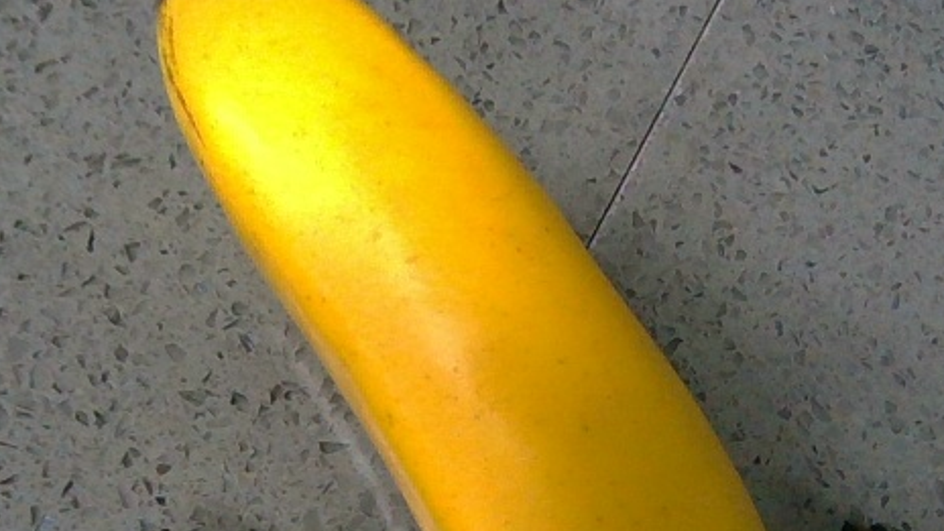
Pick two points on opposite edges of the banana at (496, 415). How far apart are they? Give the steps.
Actual span ~ 3.2 cm
Endpoints: (389, 467), (652, 342)
Span in pixels = sqrt((652 - 389)**2 + (467 - 342)**2) = 291 px
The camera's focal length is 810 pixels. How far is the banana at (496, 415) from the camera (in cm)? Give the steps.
Distance from the camera = focal length * actual span / span in pixels = 810 * 3.2 / 291 = 8.9 cm
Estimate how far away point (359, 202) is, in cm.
8.7
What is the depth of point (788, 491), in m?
0.124
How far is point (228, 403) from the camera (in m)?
0.118
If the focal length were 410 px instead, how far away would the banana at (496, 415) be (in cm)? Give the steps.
Distance from the camera = focal length * actual span / span in pixels = 410 * 3.2 / 291 = 4.5 cm
